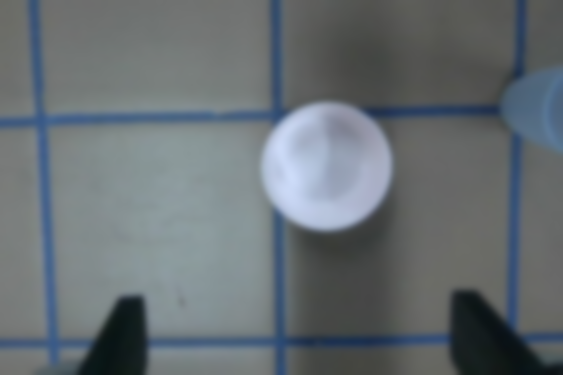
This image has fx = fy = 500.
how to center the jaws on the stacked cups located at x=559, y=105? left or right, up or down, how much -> Just 0.22m right and 0.05m up.
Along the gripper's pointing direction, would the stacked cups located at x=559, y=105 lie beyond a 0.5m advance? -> No.
